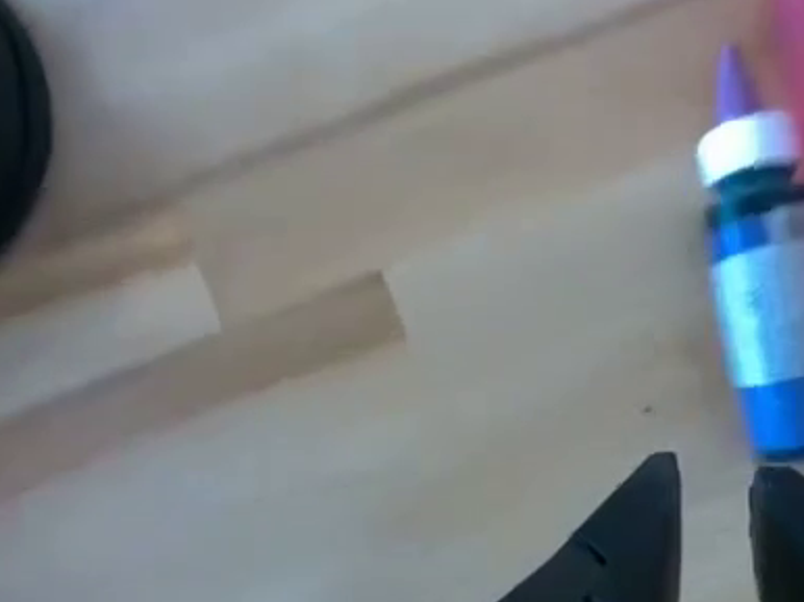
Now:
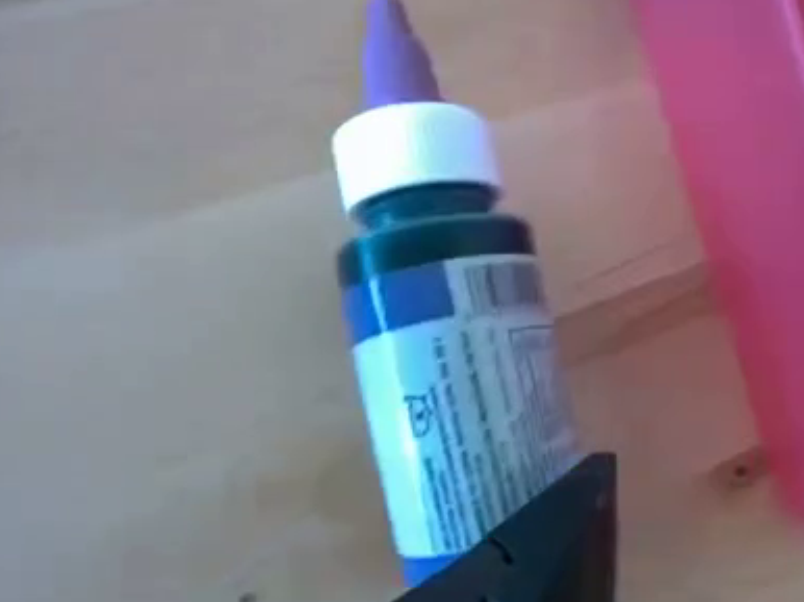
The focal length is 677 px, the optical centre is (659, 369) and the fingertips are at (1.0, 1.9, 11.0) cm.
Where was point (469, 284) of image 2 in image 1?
[778, 225]
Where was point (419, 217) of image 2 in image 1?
[749, 187]
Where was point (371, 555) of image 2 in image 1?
[722, 385]
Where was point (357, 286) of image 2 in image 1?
[714, 229]
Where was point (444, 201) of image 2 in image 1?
[763, 177]
